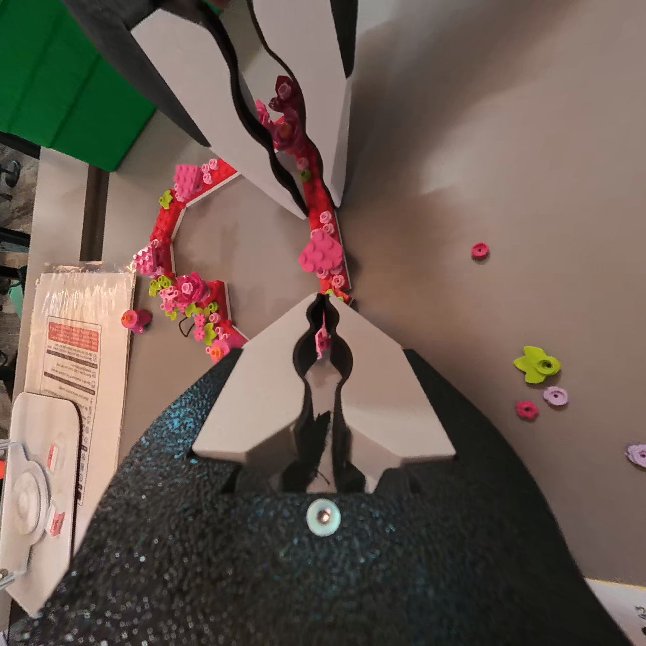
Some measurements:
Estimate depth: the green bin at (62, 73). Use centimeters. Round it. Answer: 21 centimeters
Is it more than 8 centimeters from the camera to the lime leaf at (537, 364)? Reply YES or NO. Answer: YES
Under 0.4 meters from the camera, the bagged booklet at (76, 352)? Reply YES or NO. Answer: YES
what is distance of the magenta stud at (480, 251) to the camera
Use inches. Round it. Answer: 5 inches
